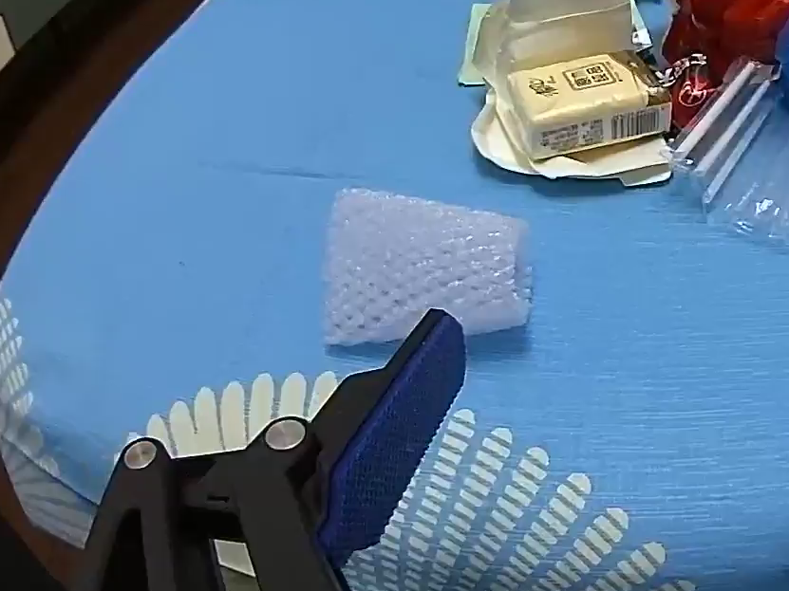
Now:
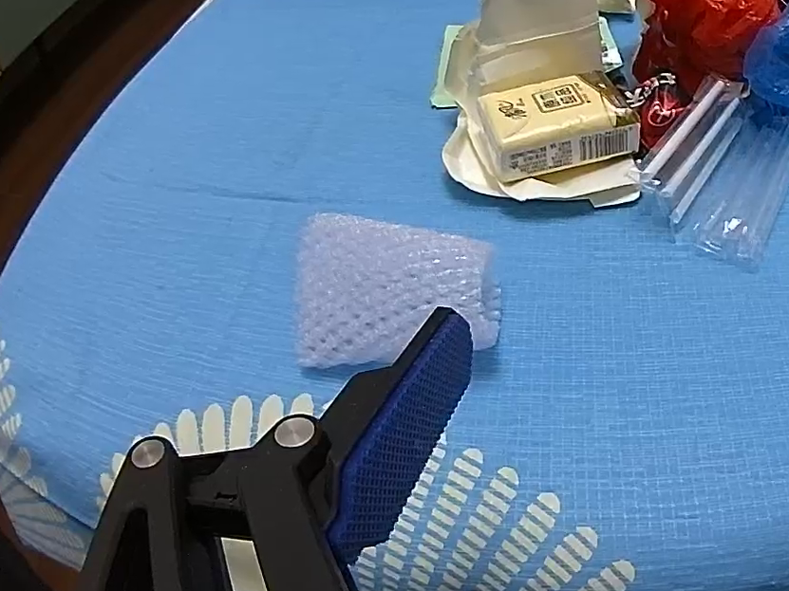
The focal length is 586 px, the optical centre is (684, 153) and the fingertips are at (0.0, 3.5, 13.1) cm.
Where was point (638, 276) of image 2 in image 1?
[670, 257]
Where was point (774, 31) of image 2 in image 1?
out of view
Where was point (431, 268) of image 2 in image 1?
[464, 245]
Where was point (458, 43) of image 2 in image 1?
[487, 20]
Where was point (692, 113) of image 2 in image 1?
[723, 94]
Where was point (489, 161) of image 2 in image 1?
[519, 139]
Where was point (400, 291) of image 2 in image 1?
[432, 268]
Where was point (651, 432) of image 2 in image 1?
[682, 414]
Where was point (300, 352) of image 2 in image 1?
[326, 330]
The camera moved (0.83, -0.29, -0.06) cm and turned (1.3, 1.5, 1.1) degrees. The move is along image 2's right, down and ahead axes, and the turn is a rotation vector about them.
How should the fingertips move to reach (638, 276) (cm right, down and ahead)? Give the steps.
Same point in image 1: (670, 257)
Lens distortion: small
Without the rotation = (670, 257) rotated by (-1.3, -1.5, -1.1) degrees = (657, 271)
Parallax in x = 657 - 638 = 19 px
Pixels from centre = 657 - 684 = -27 px
Depth = (focal length * move right - pixels from centre * move ahead) / parallax = (586 * 0.83 - (-27) * (-0.06)) / 19 = (486.38 - 1.62) / 19 = 484.76 / 19 = 25.5 cm
Right of the camera = (x - centre x) * depth / focal length = (638 - 684) * 25.5 / 586 = -2.0 cm
Down from the camera = (y - centre y) * depth / focal length = (276 - 153) * 25.5 / 586 = 5.4 cm
Offset = (right, down, depth) - fingertips = (-2.0, 5.4, 25.5) - (0.0, 3.5, 13.1) = (-2.0, 1.9, 12.4) cm
Is that point where the fingertips would close? no
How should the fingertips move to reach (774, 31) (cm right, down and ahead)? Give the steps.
Same point in image 1: out of view, so can't triangulate
Depth by eye ~ 29.6 cm
Right of the camera = (x - centre x) * depth / focal length = (774 - 684) * 29.6 / 586 = 4.5 cm
Down from the camera = (y - centre y) * depth / focal length = (31 - 153) * 29.6 / 586 = -6.2 cm
Offset = (right, down, depth) - fingertips = (4.5, -6.2, 29.6) - (0.0, 3.5, 13.1) = (4.5, -9.7, 16.5) cm
Is that point where the fingertips would close? no
